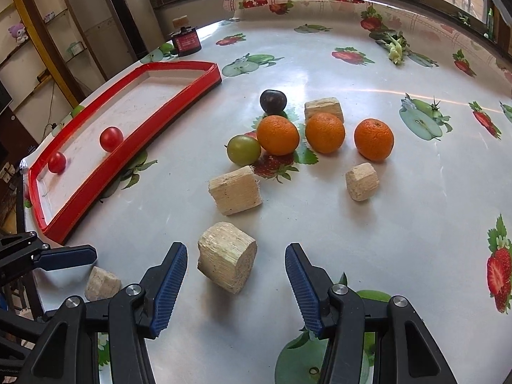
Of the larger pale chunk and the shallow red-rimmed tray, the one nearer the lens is the larger pale chunk.
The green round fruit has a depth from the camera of 7in.
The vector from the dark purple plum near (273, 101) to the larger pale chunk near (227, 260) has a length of 6in.
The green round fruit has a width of 1in.
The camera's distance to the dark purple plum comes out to 8in.
